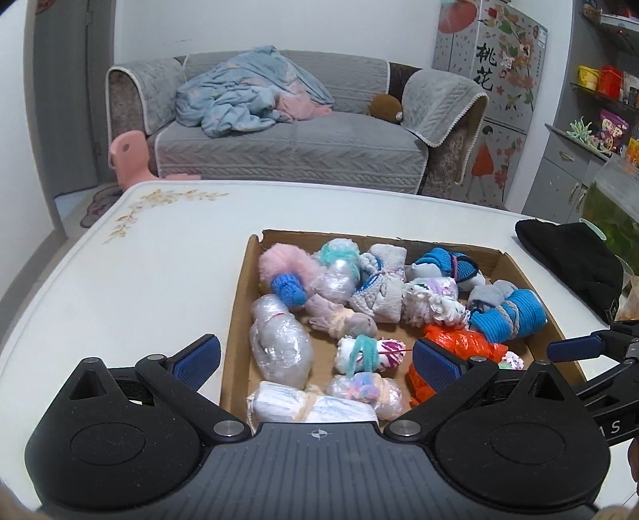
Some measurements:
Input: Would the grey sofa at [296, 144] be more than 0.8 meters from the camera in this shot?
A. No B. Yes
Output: B. Yes
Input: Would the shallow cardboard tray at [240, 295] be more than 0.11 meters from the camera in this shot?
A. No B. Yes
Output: B. Yes
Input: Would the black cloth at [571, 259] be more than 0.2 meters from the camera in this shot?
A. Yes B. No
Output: A. Yes
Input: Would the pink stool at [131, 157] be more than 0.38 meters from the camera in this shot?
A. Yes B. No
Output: A. Yes
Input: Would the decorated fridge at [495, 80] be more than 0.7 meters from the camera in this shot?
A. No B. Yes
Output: B. Yes
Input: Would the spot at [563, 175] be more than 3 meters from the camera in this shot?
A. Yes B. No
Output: B. No
